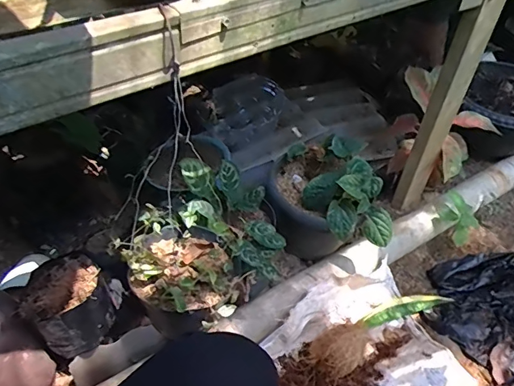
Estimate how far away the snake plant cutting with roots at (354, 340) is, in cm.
98.2
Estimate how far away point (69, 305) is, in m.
0.713
